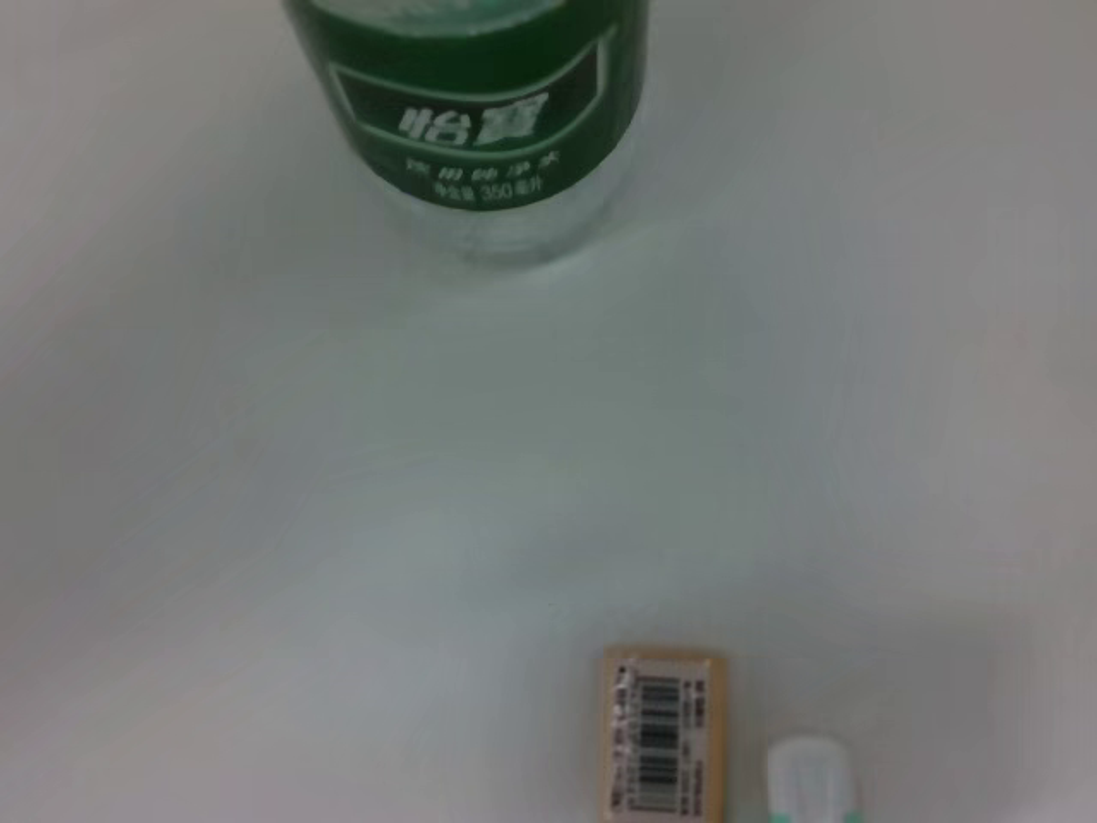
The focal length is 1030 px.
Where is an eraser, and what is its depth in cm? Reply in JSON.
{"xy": [665, 727], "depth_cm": 18.2}
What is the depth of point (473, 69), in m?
0.145
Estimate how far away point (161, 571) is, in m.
0.204
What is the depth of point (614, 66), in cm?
16.4
